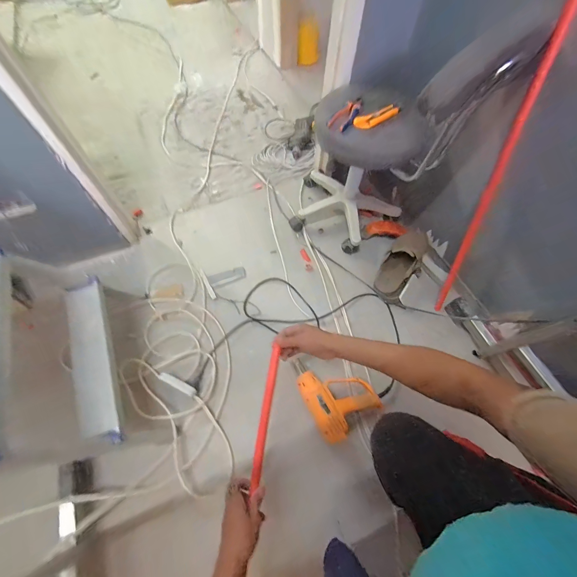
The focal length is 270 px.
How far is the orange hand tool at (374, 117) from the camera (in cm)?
74.4
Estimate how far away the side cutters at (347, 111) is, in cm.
75.3
